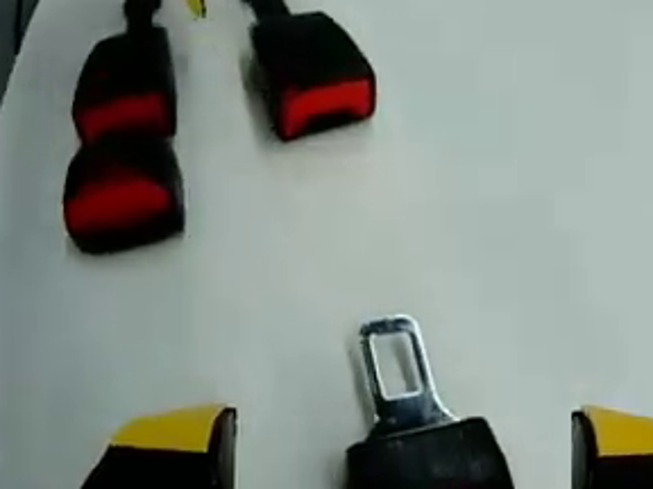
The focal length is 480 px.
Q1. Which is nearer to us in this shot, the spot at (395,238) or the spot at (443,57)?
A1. the spot at (395,238)

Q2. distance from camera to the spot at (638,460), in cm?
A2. 7.3 centimetres

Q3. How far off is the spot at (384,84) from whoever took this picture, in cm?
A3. 25.7 centimetres

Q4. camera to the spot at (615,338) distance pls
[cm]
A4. 18.7 centimetres

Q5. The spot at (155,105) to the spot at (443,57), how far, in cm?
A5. 17.1 centimetres

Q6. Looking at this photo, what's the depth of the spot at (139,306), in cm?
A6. 19.3 centimetres

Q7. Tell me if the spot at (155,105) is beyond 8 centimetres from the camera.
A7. yes

